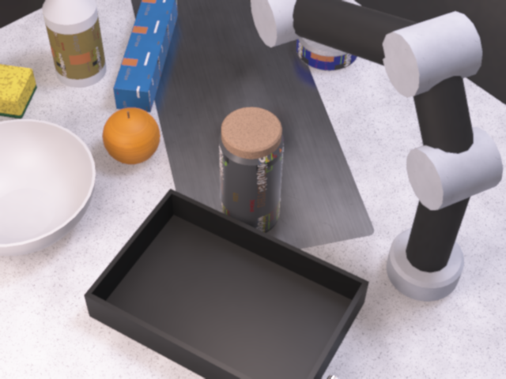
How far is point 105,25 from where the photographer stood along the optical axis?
121.3 centimetres

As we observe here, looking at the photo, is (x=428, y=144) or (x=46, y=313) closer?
(x=428, y=144)

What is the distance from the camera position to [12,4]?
8.130 ft

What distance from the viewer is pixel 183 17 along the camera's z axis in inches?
48.23

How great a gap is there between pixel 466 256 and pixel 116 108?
1.548ft

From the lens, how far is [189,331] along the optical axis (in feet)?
2.985

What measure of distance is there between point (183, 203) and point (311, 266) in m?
0.162

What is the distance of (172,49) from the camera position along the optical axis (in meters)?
1.184

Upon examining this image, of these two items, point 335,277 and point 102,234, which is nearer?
point 335,277

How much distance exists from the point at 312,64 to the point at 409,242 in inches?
13.32

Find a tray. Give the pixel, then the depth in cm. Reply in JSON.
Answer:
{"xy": [225, 296], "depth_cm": 93.7}

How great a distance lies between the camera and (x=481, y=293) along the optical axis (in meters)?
0.948

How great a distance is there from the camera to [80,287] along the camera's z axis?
94.5 centimetres

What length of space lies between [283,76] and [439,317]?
399 mm

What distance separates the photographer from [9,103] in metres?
1.079

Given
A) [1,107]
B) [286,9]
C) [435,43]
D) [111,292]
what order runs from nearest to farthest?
1. [435,43]
2. [286,9]
3. [111,292]
4. [1,107]

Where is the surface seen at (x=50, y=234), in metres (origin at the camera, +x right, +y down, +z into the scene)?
(-0.213, 0.047, 0.909)

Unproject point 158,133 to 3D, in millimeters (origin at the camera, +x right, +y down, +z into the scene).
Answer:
(-113, -68, 1034)
